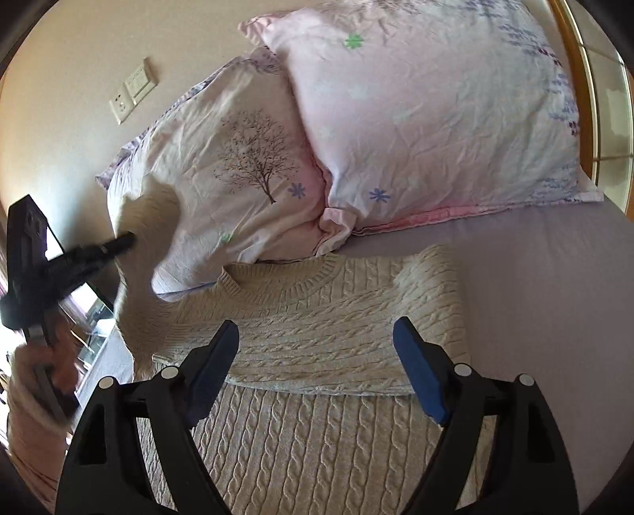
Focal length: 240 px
Give the depth of the spot at (370, 453) relative to the camera.
[A] 0.273 meters [B] 0.073 meters [C] 0.141 meters
C
How far is the spot at (251, 418) located from the spot at (359, 451)?
[A] 0.059 meters [B] 0.115 meters
B
In this picture, how far from the camera is the spot at (374, 458)?
[A] 0.084 meters [B] 0.137 meters
B
How far does the spot at (191, 378) lie from the point of view of this shot?
[A] 0.271 meters [B] 0.136 meters [C] 0.034 meters [D] 0.068 meters
D
Is the spot at (359, 451) nearer the camera than the spot at (403, 147) is?
[A] Yes [B] No
A
What depth does the camera see the spot at (348, 288) at?
[A] 0.546 meters [B] 0.288 meters [C] 1.035 meters
B
In three-dimensional space, how far apart are the spot at (348, 288) and the spot at (403, 147)?
[A] 0.115 meters [B] 0.074 meters [C] 0.179 meters
C
